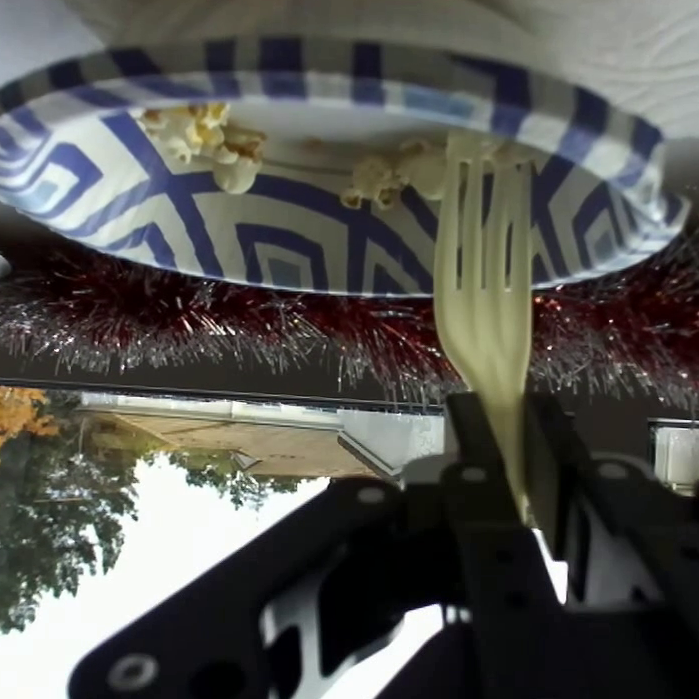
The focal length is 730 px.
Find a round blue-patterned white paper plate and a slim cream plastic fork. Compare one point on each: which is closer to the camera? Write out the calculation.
Round blue-patterned white paper plate: pixel (340, 96), depth: about 10.2 cm
Slim cream plastic fork: pixel (482, 251), depth: about 17.8 cm
Depths: 10.2 < 17.8
Closer: round blue-patterned white paper plate
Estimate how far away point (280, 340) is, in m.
0.34
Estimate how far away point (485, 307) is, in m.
0.17
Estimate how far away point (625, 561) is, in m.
0.10
